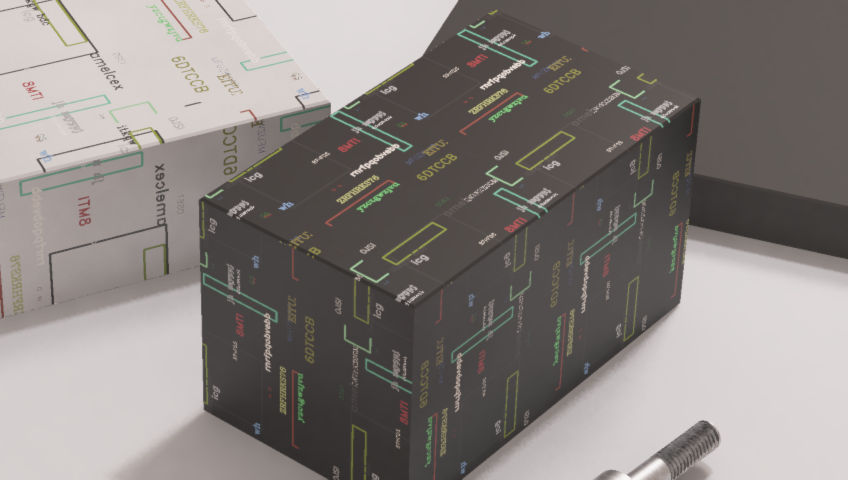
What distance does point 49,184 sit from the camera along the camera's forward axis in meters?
0.886

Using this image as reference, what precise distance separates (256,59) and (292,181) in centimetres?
11.5

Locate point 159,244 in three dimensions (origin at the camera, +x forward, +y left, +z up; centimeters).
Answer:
(92.0, 8.6, -0.1)

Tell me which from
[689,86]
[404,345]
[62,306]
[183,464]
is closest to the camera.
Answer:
[404,345]

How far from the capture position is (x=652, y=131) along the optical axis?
860mm

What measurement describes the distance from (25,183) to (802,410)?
0.830 feet

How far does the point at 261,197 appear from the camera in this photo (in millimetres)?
826

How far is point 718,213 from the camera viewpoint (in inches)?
37.51

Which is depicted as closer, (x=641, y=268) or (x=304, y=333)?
(x=304, y=333)

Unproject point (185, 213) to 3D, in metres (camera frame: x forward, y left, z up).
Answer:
(0.917, 0.078, 0.009)

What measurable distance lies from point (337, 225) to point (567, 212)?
7.0cm

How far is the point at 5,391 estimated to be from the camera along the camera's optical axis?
0.878 metres

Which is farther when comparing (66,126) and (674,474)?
(66,126)

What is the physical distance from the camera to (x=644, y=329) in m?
0.909

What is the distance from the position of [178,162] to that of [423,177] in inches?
4.11

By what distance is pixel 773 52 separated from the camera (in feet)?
3.318

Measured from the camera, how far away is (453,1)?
42.33 inches

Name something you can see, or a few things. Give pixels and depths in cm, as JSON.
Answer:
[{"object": "box", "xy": [445, 255], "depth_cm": 80.5}]
